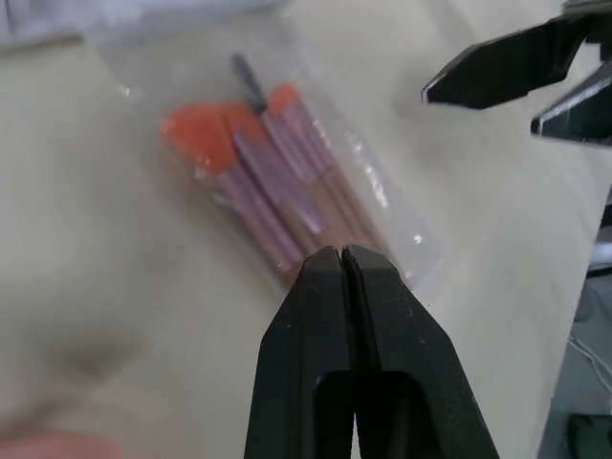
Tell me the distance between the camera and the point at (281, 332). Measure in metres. I'd estimate 0.06 m.
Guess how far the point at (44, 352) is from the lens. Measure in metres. The depth is 0.09 m.
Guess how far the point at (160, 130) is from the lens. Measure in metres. Depth: 0.13 m.
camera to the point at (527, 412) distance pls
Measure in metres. 0.18 m from the camera.
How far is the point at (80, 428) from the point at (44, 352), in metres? Just about 0.02 m.
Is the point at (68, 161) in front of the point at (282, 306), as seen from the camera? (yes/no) no
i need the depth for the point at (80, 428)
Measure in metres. Around 0.09 m.
